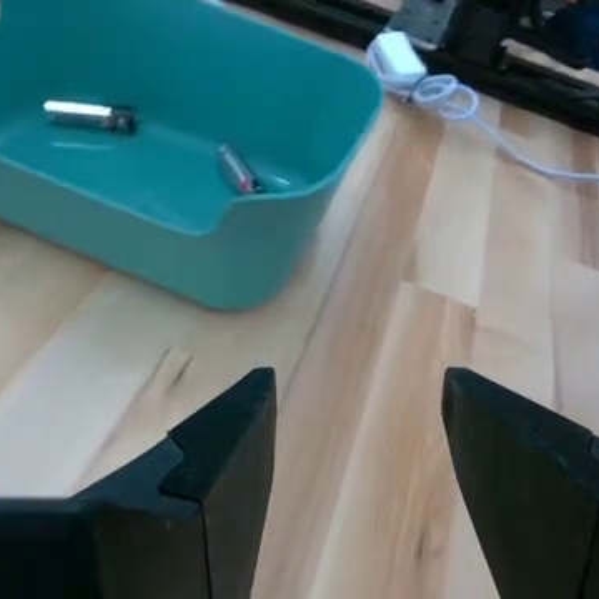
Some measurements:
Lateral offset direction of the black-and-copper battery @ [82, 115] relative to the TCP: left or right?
left
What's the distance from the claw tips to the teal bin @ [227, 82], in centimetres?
23.6
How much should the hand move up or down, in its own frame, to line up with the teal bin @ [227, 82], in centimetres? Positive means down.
-7.0
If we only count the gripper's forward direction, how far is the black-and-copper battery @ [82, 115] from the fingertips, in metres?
0.229
